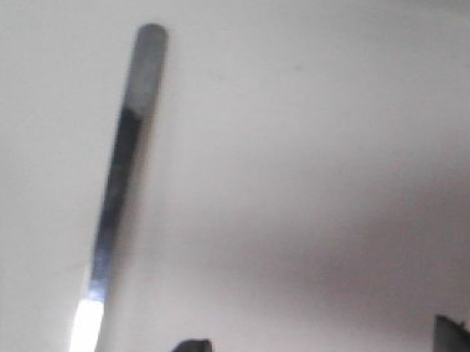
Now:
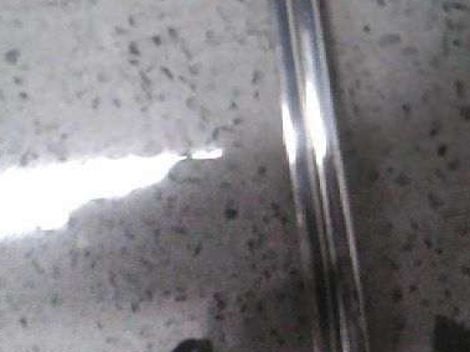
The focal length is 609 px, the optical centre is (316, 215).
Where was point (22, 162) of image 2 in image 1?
out of view
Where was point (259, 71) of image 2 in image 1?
out of view
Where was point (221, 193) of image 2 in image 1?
out of view
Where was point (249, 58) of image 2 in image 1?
out of view
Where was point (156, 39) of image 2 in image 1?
out of view
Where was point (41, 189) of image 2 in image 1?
out of view
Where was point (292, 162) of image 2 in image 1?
out of view
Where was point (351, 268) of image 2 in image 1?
out of view
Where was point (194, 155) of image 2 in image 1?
out of view
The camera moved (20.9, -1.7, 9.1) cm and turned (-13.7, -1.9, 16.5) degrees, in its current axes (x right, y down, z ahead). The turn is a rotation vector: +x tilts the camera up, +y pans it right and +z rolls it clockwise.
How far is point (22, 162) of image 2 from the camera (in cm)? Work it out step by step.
Match in image 1: out of view, so can't triangulate
Depth by eye: about 11.6 cm
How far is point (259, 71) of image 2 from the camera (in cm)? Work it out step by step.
Match in image 1: out of view, so can't triangulate
Depth by eye: about 11.3 cm
